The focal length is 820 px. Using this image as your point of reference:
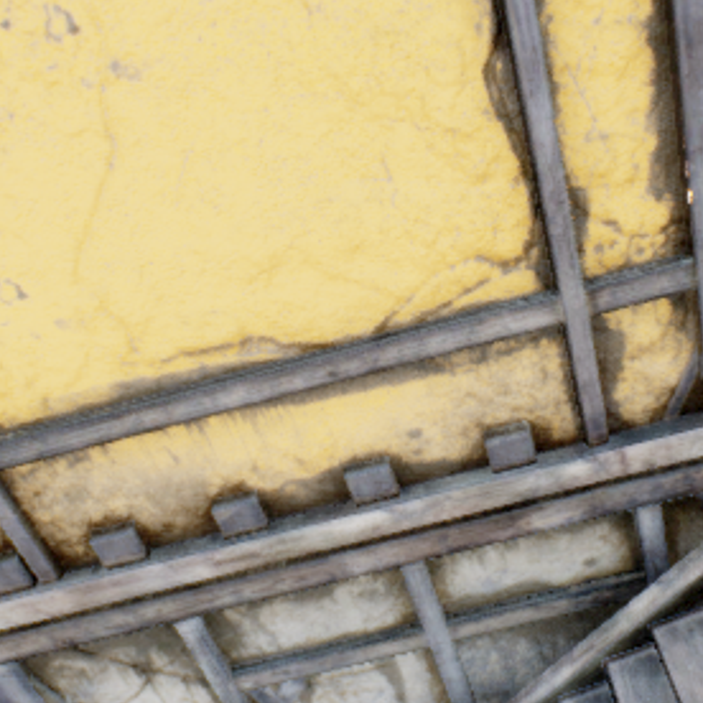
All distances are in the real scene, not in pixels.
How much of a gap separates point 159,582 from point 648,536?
1.58m

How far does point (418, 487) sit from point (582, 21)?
1455mm

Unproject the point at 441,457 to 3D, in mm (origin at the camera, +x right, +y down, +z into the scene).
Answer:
(285, 313, 2538)

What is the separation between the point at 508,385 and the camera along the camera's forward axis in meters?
2.39

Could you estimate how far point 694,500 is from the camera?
8.64 ft

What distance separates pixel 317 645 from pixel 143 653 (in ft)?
1.94

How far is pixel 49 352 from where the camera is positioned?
89.7 inches

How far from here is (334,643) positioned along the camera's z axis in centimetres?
296

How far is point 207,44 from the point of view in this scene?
71.5 inches

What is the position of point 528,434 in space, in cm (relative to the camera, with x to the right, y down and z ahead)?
(53, 24, 244)

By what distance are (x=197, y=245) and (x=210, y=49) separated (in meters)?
0.51

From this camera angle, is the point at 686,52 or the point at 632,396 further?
the point at 632,396

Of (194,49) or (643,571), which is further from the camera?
(643,571)

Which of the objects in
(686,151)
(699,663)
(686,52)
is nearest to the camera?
(686,52)

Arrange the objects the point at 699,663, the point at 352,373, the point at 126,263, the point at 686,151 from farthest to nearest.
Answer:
the point at 699,663 → the point at 352,373 → the point at 126,263 → the point at 686,151

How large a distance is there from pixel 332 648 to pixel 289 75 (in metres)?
1.99

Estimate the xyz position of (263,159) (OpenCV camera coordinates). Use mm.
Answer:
(-211, -479, 1976)

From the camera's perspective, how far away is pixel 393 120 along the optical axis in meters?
1.93

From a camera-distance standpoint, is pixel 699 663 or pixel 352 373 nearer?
pixel 352 373

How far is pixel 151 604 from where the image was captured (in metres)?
2.74

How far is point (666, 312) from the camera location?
7.42 feet

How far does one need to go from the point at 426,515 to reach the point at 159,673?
117 cm

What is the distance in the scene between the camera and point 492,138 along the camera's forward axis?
77.1 inches
